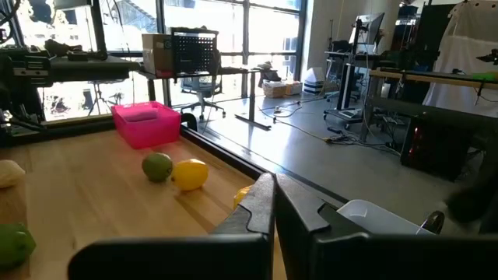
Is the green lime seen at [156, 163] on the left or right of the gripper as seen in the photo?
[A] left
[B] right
A
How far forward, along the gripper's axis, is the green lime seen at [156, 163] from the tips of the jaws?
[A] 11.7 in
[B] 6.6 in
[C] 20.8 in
A
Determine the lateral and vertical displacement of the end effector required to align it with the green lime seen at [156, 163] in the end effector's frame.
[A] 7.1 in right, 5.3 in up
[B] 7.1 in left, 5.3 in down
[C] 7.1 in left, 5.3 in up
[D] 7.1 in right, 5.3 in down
B
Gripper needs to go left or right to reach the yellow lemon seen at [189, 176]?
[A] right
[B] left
B
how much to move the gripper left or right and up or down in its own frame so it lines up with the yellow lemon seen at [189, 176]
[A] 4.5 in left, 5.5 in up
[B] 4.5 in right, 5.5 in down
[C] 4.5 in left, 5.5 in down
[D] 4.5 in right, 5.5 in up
C
